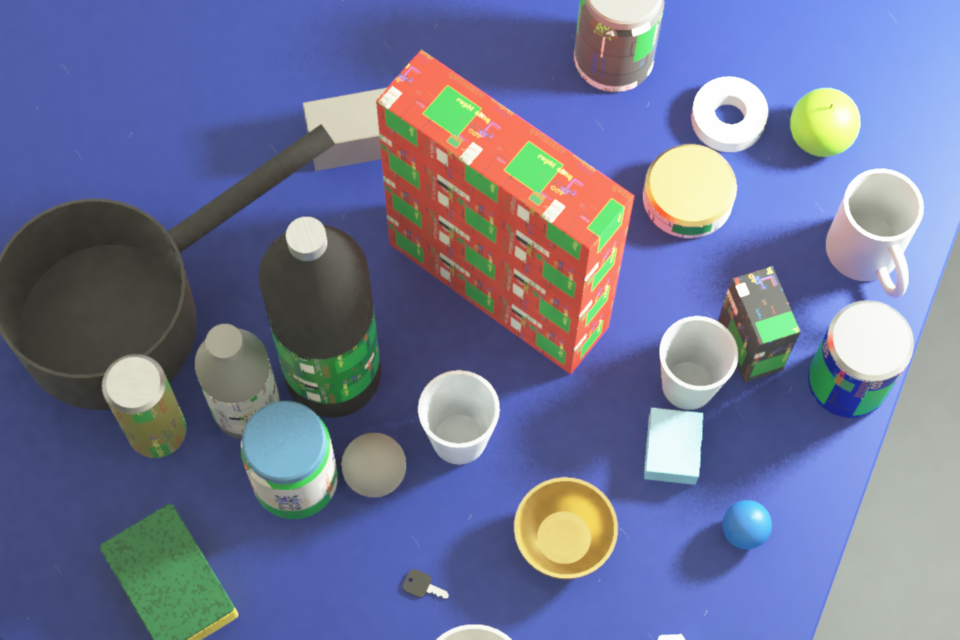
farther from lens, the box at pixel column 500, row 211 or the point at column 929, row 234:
The point at column 929, row 234.
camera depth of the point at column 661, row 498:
1.68m.
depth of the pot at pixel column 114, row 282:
1.75m.
